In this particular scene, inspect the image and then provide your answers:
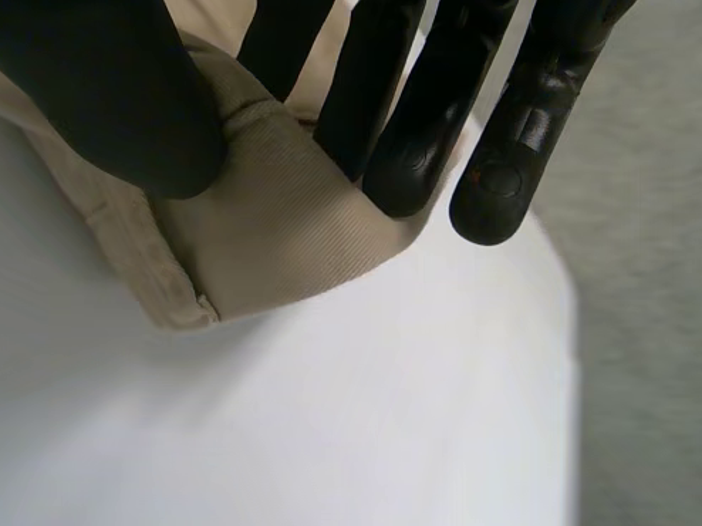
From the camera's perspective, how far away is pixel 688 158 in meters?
0.603

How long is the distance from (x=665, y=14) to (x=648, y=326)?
1.158ft

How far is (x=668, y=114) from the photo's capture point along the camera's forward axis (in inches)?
23.29

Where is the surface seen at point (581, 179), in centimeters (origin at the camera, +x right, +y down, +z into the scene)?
(26.3, -9.6, 65.1)

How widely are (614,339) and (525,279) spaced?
21.9cm

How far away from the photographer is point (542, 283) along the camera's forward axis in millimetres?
610

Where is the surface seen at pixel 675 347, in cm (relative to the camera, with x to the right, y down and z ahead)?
(38.6, 10.0, 69.5)

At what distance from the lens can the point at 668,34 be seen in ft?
1.840

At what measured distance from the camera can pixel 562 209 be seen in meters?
0.674

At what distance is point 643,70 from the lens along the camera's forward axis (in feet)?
1.911

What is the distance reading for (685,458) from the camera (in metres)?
0.752

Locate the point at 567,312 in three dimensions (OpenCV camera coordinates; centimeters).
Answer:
(24.4, 5.5, 65.2)

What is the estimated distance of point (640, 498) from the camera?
804 millimetres

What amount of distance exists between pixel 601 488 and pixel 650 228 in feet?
1.301

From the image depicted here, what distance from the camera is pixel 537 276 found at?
61.0 centimetres

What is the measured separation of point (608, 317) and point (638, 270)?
72 mm
